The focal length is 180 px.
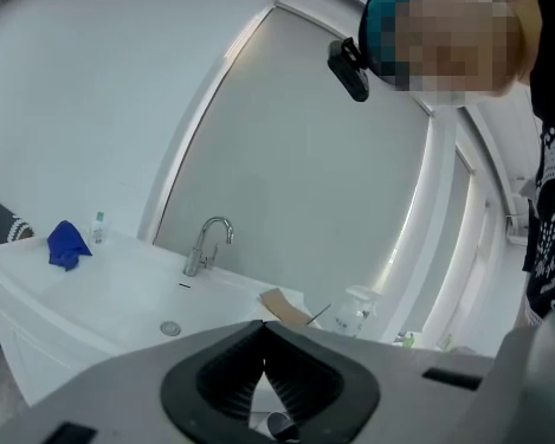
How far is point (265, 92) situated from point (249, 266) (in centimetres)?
95.3

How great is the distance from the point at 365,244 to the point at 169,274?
3.710 feet

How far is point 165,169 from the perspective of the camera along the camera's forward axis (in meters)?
0.682

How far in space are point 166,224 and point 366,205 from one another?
3.837 feet

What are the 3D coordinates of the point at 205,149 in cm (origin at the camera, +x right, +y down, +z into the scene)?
(-35.0, -36.3, 81.4)

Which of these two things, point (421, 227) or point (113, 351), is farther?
point (421, 227)

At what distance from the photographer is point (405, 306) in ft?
3.589

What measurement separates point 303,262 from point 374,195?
0.648 meters

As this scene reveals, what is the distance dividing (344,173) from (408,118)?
34.02 inches

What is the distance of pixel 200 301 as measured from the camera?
53.5 centimetres

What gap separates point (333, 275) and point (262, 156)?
816 mm

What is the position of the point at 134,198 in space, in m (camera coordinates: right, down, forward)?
(-0.569, -0.105, 0.588)

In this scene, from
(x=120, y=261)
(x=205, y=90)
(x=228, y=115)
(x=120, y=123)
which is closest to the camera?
(x=120, y=261)

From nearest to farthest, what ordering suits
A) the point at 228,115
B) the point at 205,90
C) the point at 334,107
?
1. the point at 205,90
2. the point at 228,115
3. the point at 334,107

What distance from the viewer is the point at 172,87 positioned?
593 millimetres

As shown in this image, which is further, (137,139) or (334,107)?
(334,107)

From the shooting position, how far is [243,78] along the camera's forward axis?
2.732ft

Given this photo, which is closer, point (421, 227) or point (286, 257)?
point (286, 257)

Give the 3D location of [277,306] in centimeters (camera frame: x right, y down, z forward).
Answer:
(0.3, 32.8, 65.3)

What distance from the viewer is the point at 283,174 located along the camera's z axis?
3.053ft

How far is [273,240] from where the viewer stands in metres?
0.945

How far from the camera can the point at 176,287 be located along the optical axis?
0.535 meters

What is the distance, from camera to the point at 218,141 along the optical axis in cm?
82.7
